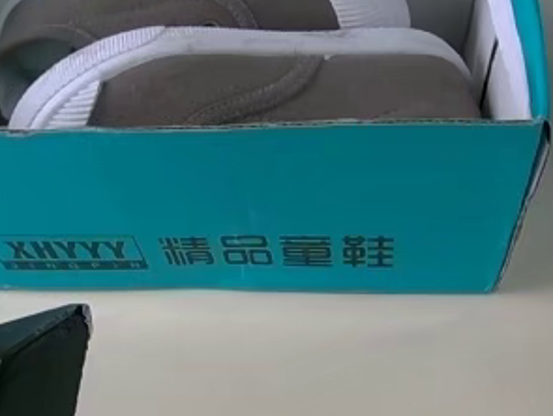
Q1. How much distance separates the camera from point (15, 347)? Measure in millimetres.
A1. 77 mm.

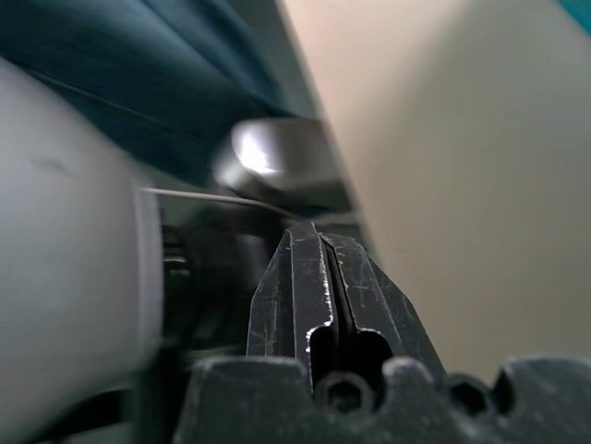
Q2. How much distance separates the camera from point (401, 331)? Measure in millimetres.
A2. 61 mm.

